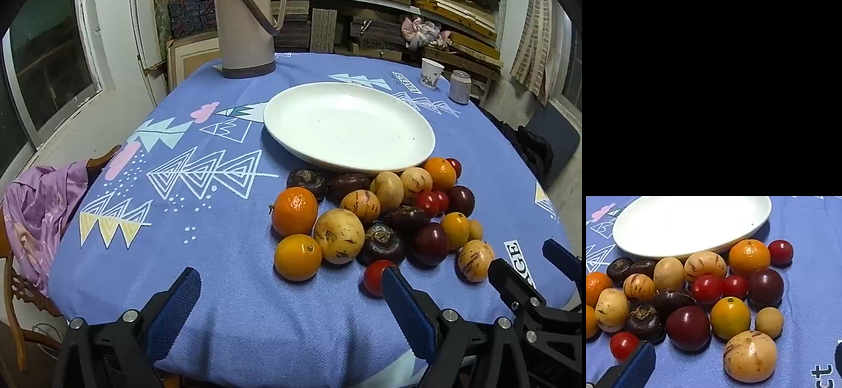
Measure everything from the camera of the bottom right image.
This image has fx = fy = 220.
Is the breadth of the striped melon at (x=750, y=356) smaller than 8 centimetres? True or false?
True

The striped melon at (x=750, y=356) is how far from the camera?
Estimated at 15.4 centimetres.

